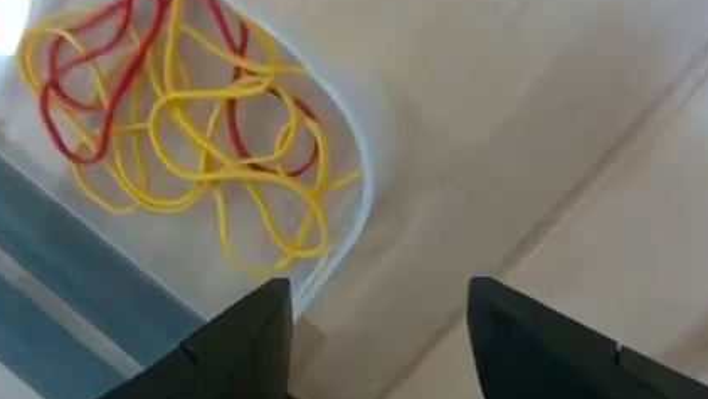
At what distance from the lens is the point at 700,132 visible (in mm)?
168

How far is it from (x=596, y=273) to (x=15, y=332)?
0.804 feet

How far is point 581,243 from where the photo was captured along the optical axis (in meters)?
0.18

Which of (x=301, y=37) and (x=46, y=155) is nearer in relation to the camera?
(x=301, y=37)

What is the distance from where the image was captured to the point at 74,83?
0.22 metres

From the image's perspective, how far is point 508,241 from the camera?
191 mm

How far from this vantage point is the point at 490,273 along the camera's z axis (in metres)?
0.20

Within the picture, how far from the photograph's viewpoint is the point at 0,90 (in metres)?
0.23

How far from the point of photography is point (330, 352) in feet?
0.72

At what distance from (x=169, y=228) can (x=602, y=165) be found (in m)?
0.17

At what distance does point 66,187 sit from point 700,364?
0.25 m

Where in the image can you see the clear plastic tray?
(354, 223)

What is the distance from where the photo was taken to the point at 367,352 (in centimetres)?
21.5

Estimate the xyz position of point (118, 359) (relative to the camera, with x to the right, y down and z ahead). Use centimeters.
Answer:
(-10.6, 7.2, 23.9)

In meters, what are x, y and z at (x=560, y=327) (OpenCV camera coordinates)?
(0.031, 0.019, 0.083)

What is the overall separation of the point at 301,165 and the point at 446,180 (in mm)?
53

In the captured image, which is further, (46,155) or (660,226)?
(46,155)

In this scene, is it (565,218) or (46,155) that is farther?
(46,155)
